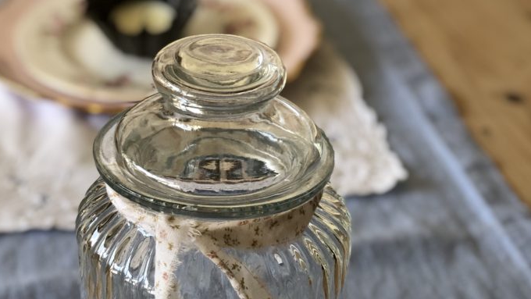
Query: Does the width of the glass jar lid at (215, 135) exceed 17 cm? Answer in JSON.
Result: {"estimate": false}
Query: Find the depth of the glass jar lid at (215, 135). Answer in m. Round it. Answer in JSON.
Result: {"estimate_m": 0.54}
